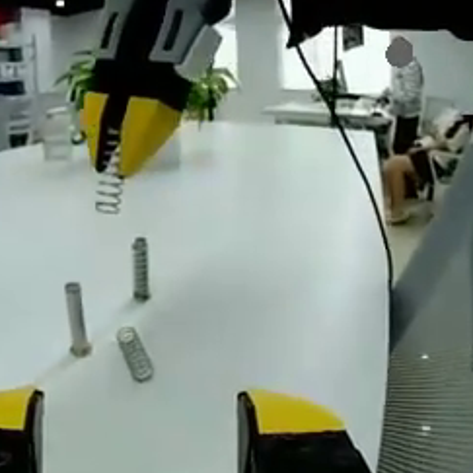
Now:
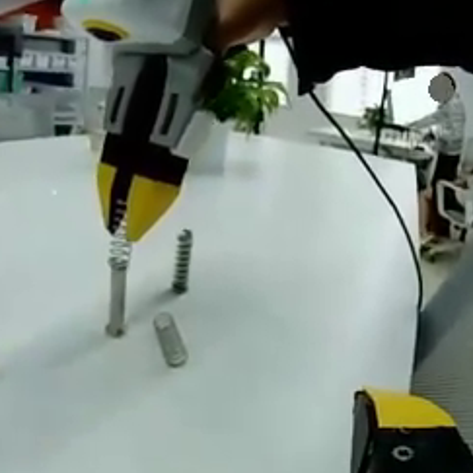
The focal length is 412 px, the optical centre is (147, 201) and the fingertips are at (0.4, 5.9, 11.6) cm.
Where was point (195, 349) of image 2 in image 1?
[161, 360]
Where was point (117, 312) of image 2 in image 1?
[79, 332]
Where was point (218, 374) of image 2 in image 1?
[186, 383]
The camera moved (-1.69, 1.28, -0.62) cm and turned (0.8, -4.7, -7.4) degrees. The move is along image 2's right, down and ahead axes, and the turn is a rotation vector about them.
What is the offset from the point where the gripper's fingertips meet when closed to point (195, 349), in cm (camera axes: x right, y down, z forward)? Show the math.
Same point in image 1: (161, 360)
Lens distortion: too large to triangulate
Estimated depth ≈ 29.4 cm
Right of the camera ≈ 3.5 cm
Down from the camera ≈ 11.0 cm
From the fingertips = (right, down, depth) − fingertips = (3.5, 11.0, 29.4) − (0.4, 5.9, 11.6) = (3.1, 5.1, 17.8) cm
Between the fingers? no
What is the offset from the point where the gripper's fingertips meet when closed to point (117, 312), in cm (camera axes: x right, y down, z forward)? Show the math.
Same point in image 1: (79, 332)
Lens distortion: too large to triangulate
Estimated depth ≈ 30.2 cm
Right of the camera ≈ -2.3 cm
Down from the camera ≈ 8.3 cm
From the fingertips = (right, down, depth) − fingertips = (-2.3, 8.3, 30.2) − (0.4, 5.9, 11.6) = (-2.7, 2.4, 18.6) cm
Between the fingers? no
